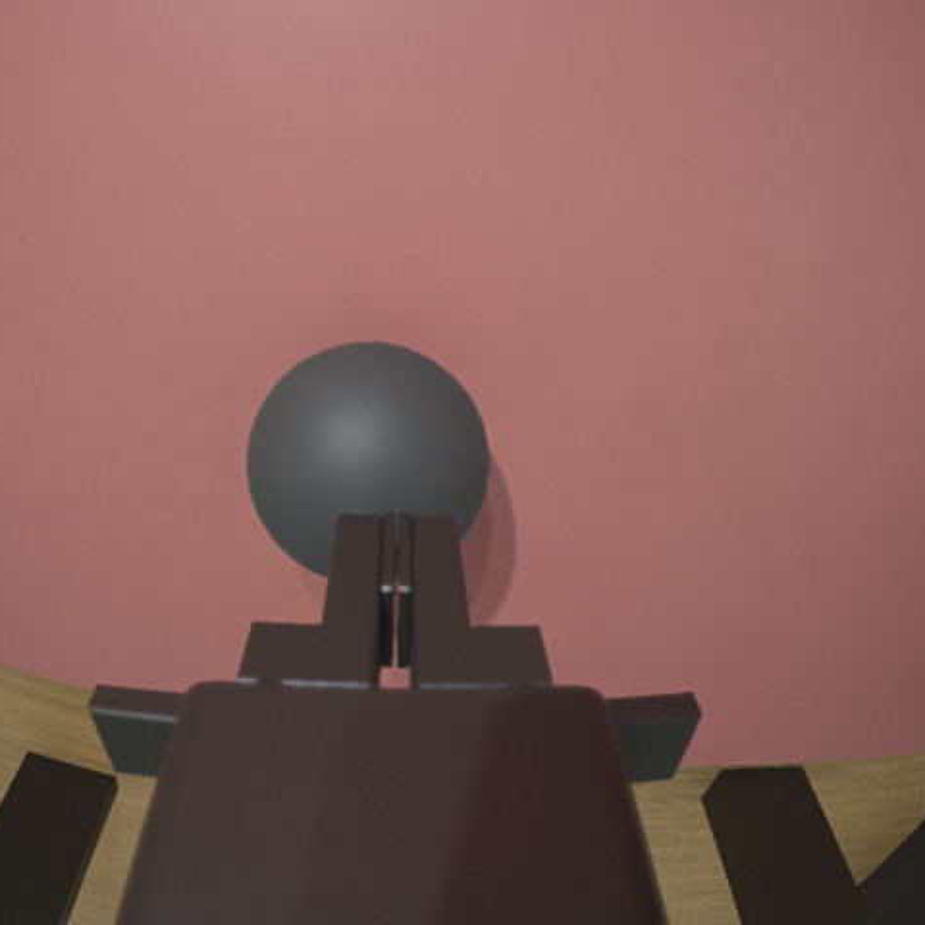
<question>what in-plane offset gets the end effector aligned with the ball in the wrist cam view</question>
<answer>Translate 0.3 inches to the left and 0.7 inches up.</answer>
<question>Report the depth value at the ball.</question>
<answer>5.9 inches.</answer>
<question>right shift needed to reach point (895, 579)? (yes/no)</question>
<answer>yes</answer>
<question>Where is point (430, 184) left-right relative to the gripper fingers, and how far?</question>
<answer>From here, 0.4 inches to the right.</answer>
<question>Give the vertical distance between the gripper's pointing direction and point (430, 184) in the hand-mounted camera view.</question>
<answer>Nudge it 2.8 inches up.</answer>
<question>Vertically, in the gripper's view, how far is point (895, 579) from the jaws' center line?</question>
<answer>2.9 inches down.</answer>
